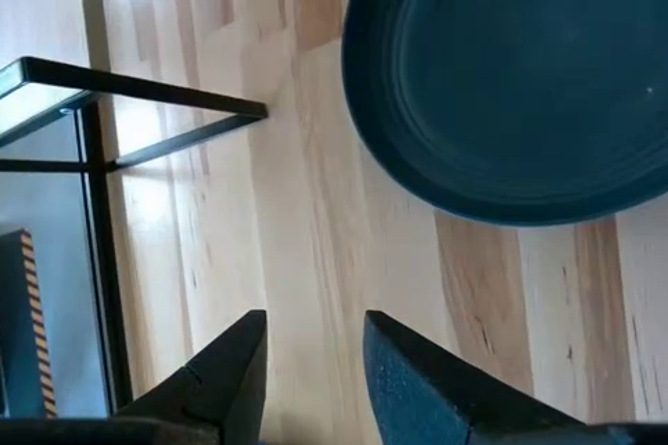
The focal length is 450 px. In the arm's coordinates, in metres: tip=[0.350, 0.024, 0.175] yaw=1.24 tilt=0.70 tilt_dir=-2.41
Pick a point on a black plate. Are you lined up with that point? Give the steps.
Black plate: pixel (534, 104)
Where the gripper would land if lowered vertically: (490, 276)
Error right in the image: about 0.023 m
Error up in the image: about 0.091 m
Image right, in the arm's axes = (cos(yaw), sin(yaw)) = (cos(1.24), sin(1.24)) = (0.325, 0.946)
Image up, in the arm's axes = (-sin(yaw), cos(yaw)) = (-0.946, 0.325)
Move = error right * image right + error up * image up = 0.023 * (0.325, 0.946) + 0.091 * (-0.946, 0.325) = (-0.079, 0.051) m
Target = tip + move = (0.350, 0.024) + (-0.079, 0.051) = (0.271, 0.075) m
Distance to move = sqrt((-0.079)^2 + 0.051^2) = 0.094 m
Lined up (within 0.02 m)? 0.094 >= 0.02, so no
